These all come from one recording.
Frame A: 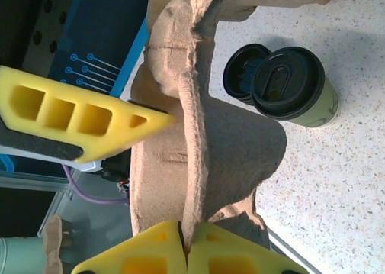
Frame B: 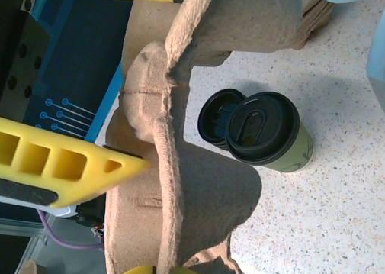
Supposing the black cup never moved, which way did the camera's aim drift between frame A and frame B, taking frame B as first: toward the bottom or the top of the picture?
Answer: the bottom
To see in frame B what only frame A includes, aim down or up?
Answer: down
